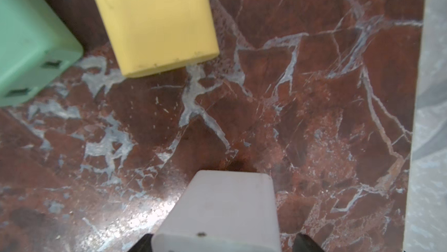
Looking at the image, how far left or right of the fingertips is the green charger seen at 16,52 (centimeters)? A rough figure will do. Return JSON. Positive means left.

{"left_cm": 7}

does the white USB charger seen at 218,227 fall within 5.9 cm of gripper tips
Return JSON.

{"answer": true}

